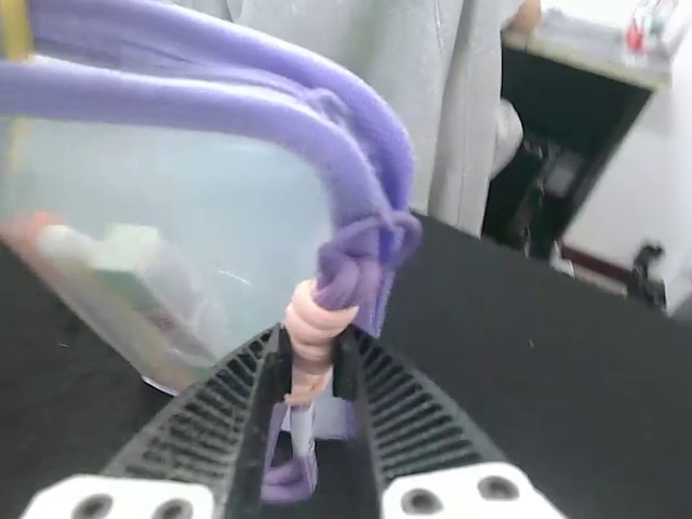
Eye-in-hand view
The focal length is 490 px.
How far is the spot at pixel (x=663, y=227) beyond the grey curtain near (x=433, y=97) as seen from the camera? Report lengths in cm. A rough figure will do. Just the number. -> 93
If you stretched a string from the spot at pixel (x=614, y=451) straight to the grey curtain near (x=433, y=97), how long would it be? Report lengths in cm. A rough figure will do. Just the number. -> 36
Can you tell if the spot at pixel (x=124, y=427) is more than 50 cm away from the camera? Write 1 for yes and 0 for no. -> 0
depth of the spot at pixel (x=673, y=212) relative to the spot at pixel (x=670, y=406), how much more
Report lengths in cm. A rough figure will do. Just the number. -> 110
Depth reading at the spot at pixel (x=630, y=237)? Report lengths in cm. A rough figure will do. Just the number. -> 151
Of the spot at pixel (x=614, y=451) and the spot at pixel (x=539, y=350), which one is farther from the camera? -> spot at pixel (x=539, y=350)
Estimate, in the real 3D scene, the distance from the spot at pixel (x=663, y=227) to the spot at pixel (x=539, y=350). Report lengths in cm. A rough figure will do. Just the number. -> 140
